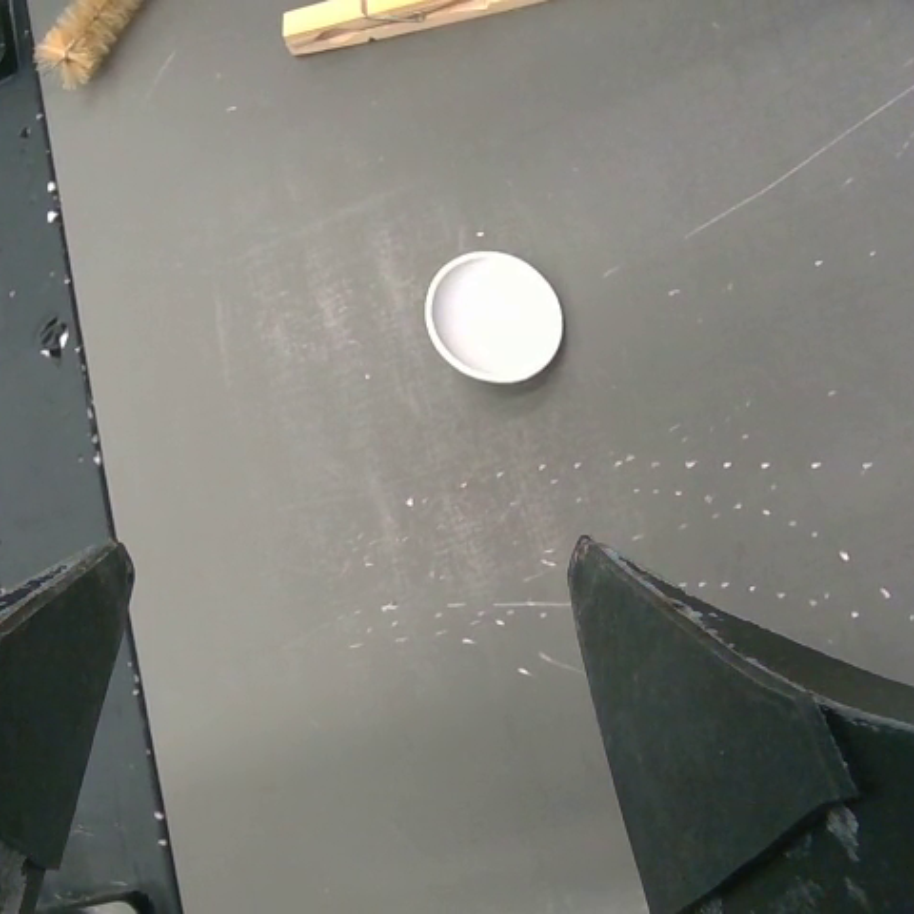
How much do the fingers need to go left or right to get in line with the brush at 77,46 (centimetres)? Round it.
left 14 cm
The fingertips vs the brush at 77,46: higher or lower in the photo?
lower
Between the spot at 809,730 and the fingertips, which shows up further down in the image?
the spot at 809,730
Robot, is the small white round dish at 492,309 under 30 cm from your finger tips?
yes
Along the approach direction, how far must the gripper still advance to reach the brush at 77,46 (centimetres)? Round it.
about 31 cm
